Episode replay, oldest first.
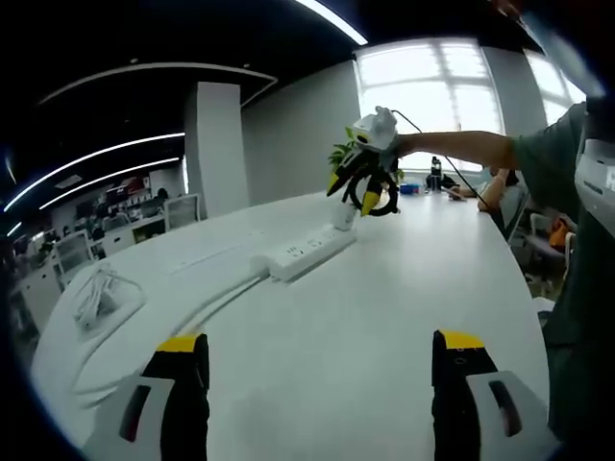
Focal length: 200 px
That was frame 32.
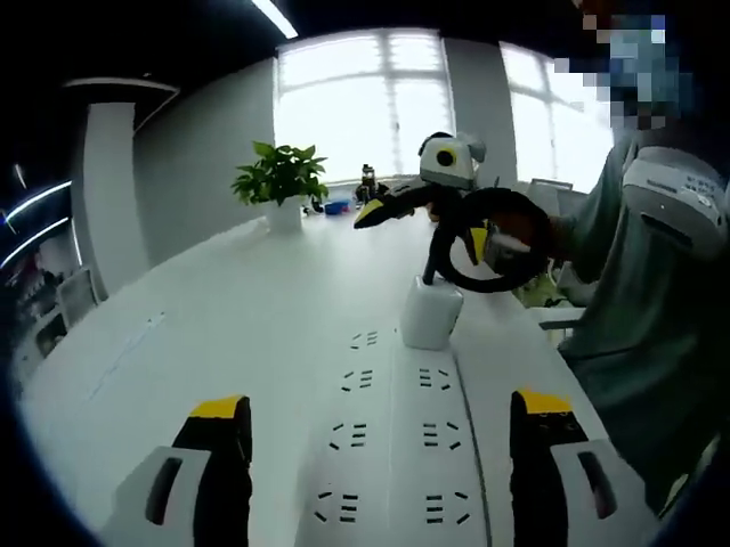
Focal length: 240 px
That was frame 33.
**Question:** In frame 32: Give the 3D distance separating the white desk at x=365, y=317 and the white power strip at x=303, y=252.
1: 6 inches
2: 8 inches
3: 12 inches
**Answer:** 1

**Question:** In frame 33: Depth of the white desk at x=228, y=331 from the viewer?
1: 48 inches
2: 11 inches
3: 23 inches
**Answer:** 2

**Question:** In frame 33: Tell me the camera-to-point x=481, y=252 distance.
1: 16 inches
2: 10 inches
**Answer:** 2

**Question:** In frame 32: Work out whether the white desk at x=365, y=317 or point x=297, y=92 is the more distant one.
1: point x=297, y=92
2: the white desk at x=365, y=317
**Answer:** 1

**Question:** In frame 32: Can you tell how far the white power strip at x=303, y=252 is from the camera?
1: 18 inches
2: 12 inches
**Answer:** 2

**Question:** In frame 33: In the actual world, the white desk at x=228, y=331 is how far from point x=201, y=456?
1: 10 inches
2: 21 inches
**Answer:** 1

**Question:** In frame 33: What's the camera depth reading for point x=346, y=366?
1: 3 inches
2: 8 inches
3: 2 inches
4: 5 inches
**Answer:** 2

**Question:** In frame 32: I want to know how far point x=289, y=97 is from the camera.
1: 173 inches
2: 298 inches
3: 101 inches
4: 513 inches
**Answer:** 3

